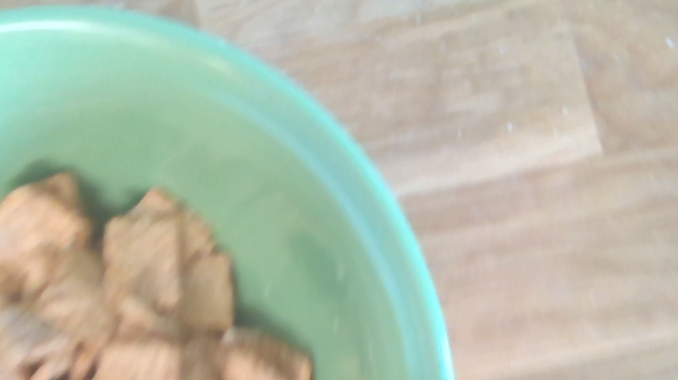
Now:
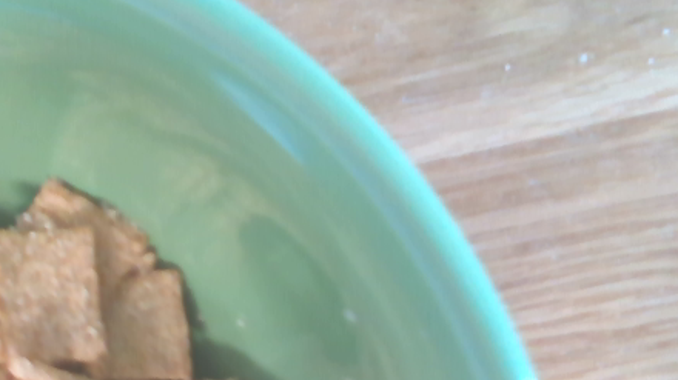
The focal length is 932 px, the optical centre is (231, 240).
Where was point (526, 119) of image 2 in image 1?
[472, 168]
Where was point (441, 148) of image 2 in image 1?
[415, 187]
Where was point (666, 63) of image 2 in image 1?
[566, 132]
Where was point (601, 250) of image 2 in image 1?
[523, 257]
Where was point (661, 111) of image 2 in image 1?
[563, 164]
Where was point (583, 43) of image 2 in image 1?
[509, 118]
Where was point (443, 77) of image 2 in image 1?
[416, 139]
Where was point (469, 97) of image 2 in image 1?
[433, 153]
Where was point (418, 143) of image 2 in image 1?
[399, 182]
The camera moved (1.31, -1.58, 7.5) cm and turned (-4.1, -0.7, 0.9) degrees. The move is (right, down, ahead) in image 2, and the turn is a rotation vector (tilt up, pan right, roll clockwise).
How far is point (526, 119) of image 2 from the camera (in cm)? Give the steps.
Match in image 1: (472, 168)
Lens distortion: small
With the camera's turn undone = (472, 168) rotated by (4.1, 0.7, -0.9) degrees = (485, 96)
Disparity in x = 485 - 526 = -41 px
Pixels from centre = 485 - 231 = 254 px
Depth = (focal length * move right - pixels from centre * move ahead) / disparity = (932 * 1.31 - 254 * 7.5) / (-41) = (1220.92 - 1905) / (-41) = -684.08 / (-41) = 16.7 cm
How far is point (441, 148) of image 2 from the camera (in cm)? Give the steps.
Match in image 1: (415, 187)
Lens distortion: small
With the camera's turn undone = (415, 187) rotated by (4.1, 0.7, -0.9) degrees = (427, 116)
Disparity in y = 116 - 148 = -32 px
Pixels from centre = 116 - 240 = -124 px
Depth = (focal length * move down - pixels from centre * move ahead) / disparity = (932 * (-1.58) - (-124) * 7.5) / (-32) = (-1472.56 - (-930)) / (-32) = -542.56 / (-32) = 17.0 cm
